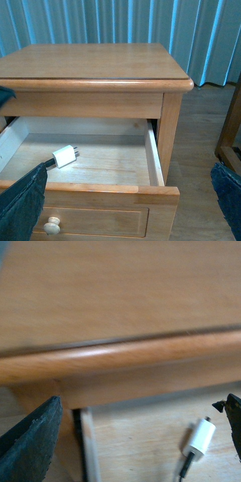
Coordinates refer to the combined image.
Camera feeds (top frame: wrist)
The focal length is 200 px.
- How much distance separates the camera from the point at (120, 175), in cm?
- 41.8 centimetres
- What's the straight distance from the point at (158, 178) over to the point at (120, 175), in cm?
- 11.2 centimetres
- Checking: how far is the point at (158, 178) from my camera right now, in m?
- 0.327 metres
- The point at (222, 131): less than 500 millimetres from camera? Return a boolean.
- false
